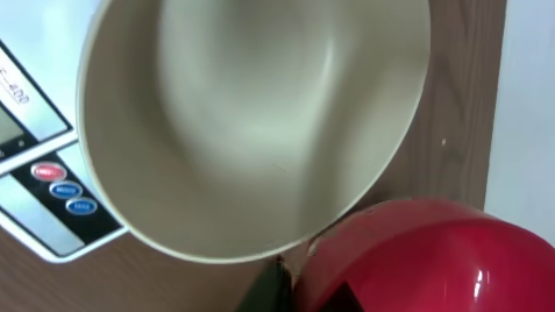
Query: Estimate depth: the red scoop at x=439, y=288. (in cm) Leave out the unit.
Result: 10.2
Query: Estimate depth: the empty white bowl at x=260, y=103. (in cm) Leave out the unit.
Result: 23.1
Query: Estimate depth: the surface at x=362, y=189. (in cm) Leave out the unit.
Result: 21.5
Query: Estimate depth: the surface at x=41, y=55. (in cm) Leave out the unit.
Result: 17.8
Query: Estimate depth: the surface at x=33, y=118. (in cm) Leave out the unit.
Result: 19.1
